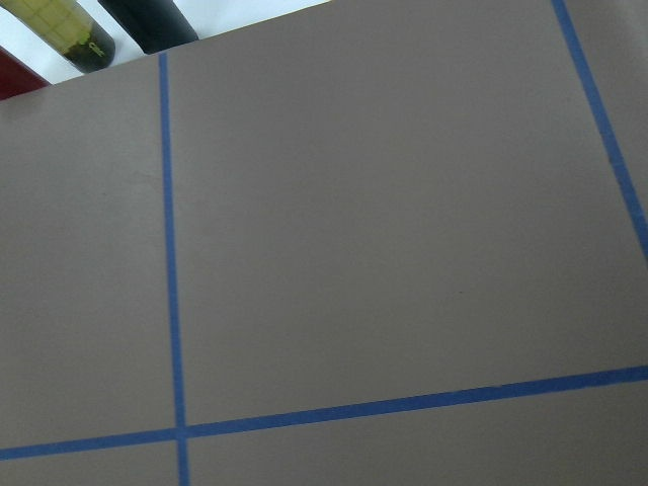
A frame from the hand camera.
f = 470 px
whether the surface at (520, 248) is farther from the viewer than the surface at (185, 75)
No
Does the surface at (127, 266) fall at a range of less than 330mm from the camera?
No
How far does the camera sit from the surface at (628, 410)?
336mm
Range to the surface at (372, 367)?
387mm
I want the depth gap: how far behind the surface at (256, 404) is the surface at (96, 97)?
134mm
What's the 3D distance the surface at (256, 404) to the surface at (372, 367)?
104mm
